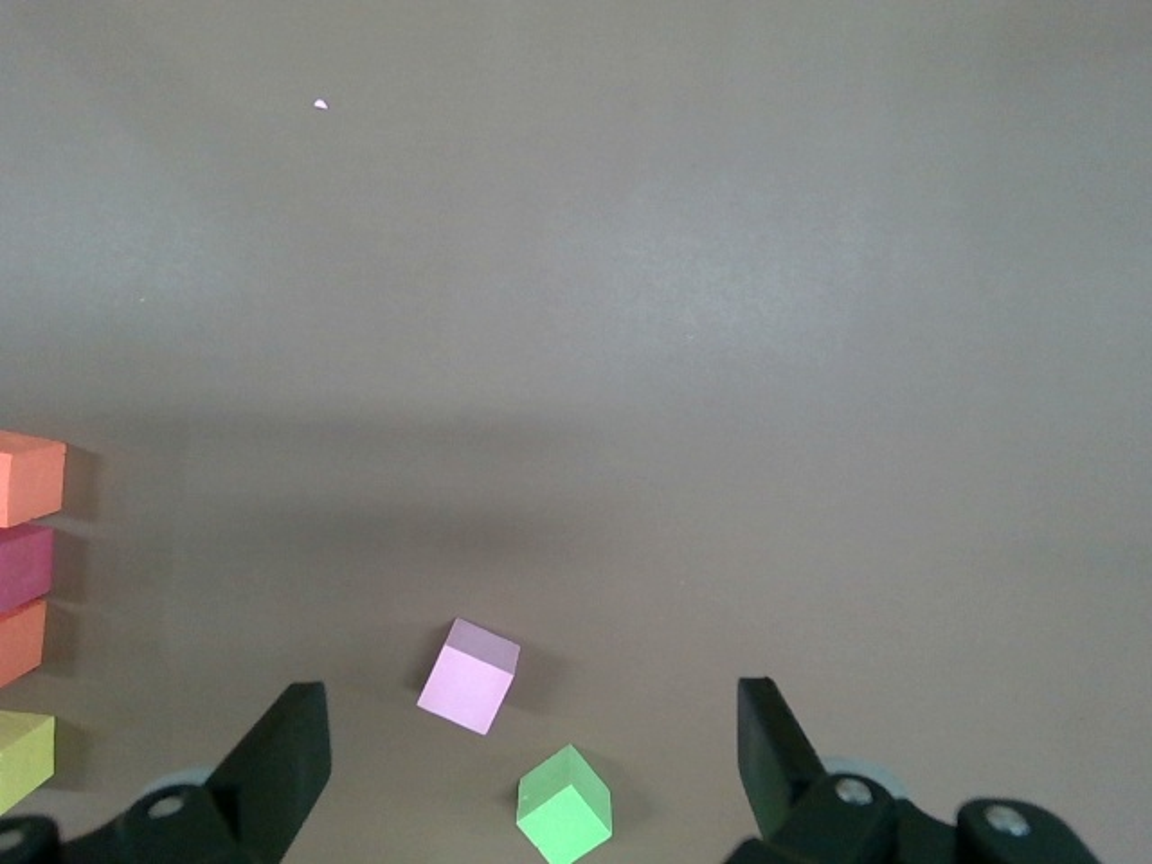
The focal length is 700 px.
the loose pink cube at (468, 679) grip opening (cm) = 6
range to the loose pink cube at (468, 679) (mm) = 571
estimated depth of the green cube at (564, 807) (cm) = 59
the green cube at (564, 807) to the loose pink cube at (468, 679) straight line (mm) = 140
